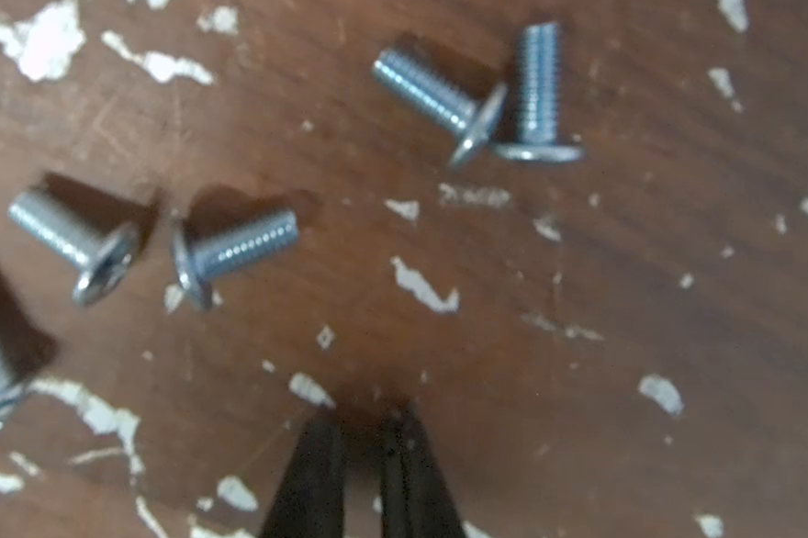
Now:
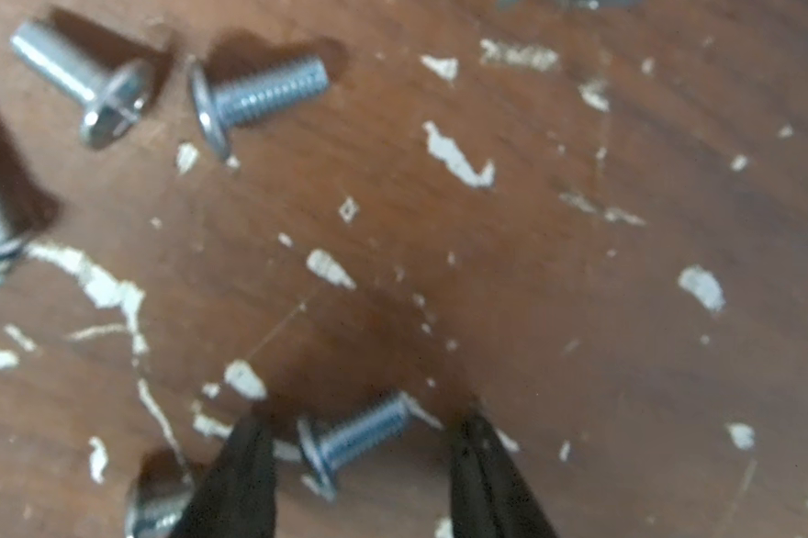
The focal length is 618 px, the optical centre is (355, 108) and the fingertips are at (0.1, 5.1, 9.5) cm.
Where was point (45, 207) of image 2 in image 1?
[44, 346]
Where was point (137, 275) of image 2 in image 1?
[132, 403]
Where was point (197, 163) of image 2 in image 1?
[183, 302]
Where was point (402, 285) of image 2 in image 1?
[379, 402]
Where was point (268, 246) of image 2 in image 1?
[253, 372]
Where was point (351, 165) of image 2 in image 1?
[326, 298]
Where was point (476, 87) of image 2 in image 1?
[437, 225]
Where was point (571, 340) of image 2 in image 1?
[541, 445]
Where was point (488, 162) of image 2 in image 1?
[453, 290]
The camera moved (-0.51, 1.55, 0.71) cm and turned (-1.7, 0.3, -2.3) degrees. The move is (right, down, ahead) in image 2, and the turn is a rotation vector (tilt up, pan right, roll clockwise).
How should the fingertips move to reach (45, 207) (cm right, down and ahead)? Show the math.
Same point in image 1: (44, 346)
Lens distortion: small, but non-square pixels can throw off triangulation
Estimated depth ~ 8.4 cm
Right of the camera = (x - centre x) * depth / focal length = (45 - 355) * 8.4 / 618 = -4.2 cm
Down from the camera = (y - centre y) * depth / focal length = (207 - 108) * 8.4 / 618 = 1.3 cm
From the fingertips = (right, down, depth) - fingertips = (-4.2, 1.3, 8.4) - (0.1, 5.1, 9.5) = (-4.3, -3.8, -1.1) cm
Is that point where the fingertips would close? no
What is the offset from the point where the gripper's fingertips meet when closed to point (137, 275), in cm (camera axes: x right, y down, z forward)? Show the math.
Same point in image 1: (132, 403)
Lens distortion: small, but non-square pixels can throw off triangulation
Estimated depth ~ 8.8 cm
Right of the camera ~ -3.1 cm
Down from the camera ~ 2.2 cm
From the fingertips = (right, down, depth) - fingertips = (-3.1, 2.2, 8.8) - (0.1, 5.1, 9.5) = (-3.2, -2.9, -0.7) cm
Is that point where the fingertips would close? no
